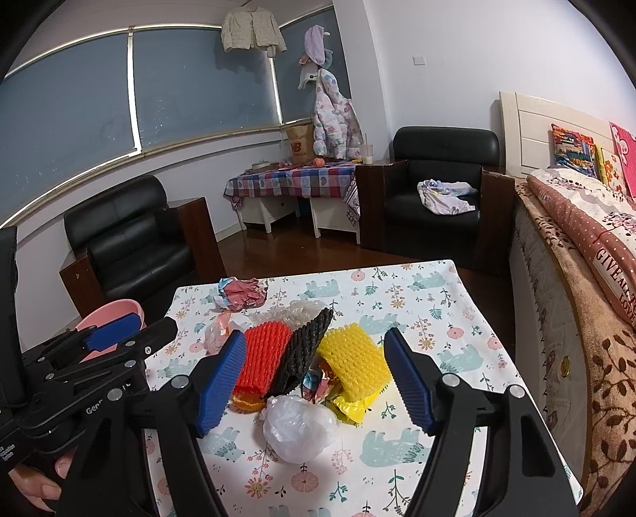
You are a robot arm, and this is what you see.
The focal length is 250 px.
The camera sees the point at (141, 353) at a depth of 0.114 m.
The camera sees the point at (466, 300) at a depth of 0.304 m.
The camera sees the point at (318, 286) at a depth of 0.397 m.
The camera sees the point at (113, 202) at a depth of 1.149 m.
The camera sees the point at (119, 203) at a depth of 1.182 m.
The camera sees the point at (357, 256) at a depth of 1.503 m.
